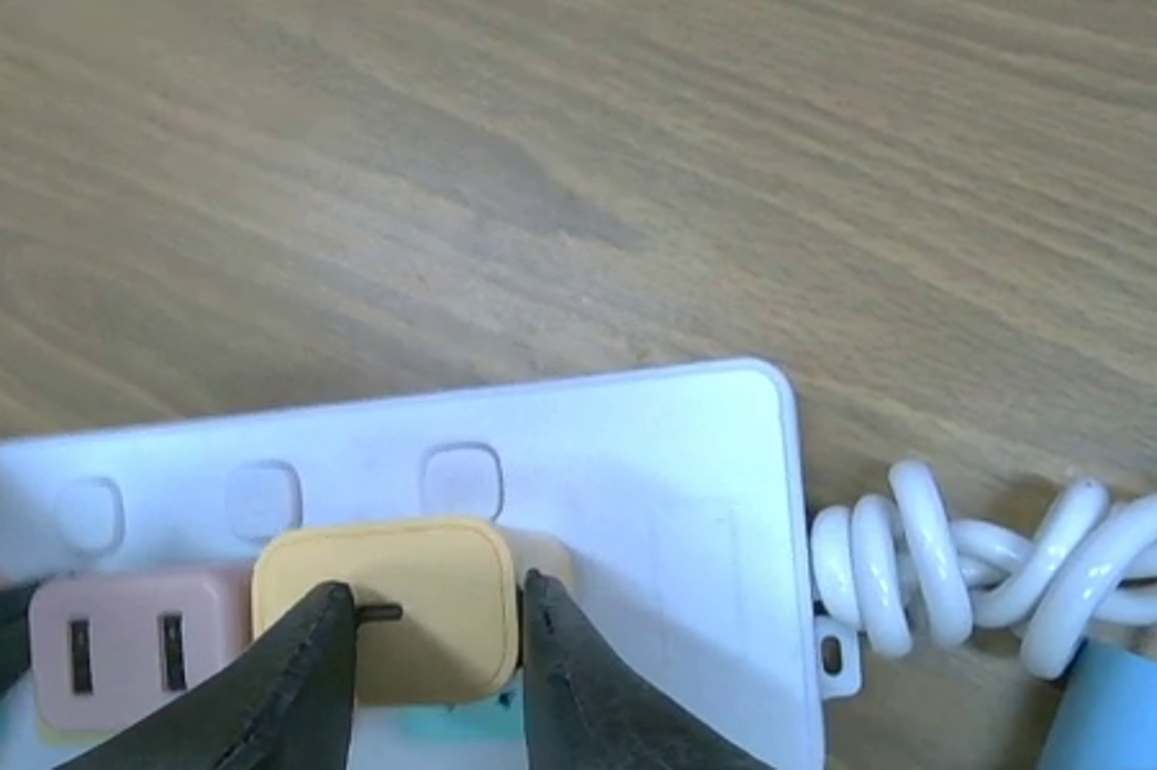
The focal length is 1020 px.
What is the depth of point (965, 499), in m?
0.194
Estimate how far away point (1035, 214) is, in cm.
19.0
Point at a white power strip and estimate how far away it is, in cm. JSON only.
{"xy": [660, 473], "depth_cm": 18.1}
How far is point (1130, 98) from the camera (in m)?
0.186
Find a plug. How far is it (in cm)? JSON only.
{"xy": [437, 581], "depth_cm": 14.7}
